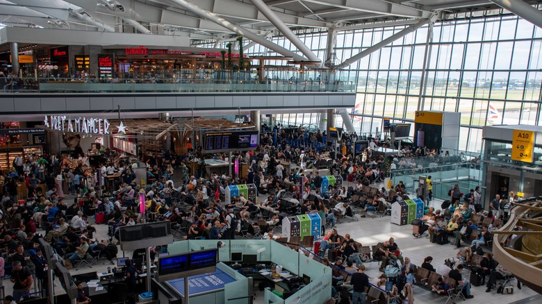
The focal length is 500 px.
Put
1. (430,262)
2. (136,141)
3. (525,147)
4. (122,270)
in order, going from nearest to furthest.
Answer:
(122,270) → (430,262) → (525,147) → (136,141)

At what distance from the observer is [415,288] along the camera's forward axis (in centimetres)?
1357

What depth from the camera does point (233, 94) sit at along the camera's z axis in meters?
32.1

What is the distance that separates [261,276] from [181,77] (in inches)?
744

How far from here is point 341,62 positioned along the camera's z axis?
45.0 m

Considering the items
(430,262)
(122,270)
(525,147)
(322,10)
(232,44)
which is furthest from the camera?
(232,44)

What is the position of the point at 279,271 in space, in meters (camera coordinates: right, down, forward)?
(0.23, 3.23, 13.53)

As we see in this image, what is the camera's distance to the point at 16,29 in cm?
2764

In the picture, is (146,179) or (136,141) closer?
(146,179)

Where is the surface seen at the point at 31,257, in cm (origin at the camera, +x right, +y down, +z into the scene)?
(-629, 277, 1320)

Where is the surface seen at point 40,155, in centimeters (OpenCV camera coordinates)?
(-1320, 18, 2881)

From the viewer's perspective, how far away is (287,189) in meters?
23.9

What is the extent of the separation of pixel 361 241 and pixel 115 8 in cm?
2642

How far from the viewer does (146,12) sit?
39469 mm

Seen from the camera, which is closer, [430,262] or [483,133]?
[430,262]

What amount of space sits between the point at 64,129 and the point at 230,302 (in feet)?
48.9

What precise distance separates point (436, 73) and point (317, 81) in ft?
31.8

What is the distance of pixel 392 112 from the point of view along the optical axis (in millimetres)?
47312

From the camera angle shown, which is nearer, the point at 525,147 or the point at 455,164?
the point at 525,147

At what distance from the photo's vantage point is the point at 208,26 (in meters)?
46.2

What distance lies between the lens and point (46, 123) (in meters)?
24.6

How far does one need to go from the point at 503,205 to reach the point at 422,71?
20875 millimetres

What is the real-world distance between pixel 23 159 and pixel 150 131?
8.22 meters
